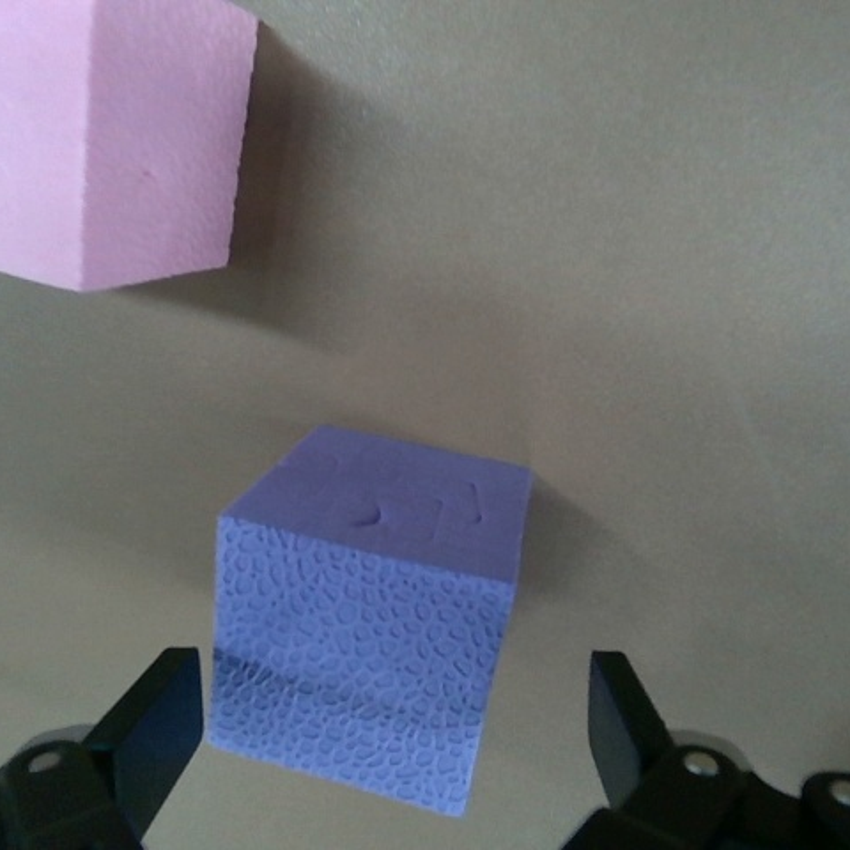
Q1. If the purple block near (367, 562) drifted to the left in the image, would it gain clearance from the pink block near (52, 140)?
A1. no

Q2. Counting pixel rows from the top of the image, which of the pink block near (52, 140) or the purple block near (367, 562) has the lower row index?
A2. the pink block

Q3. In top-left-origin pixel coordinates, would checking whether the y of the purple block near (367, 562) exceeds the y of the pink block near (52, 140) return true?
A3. yes

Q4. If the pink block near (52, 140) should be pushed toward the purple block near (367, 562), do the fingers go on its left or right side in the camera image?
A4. left

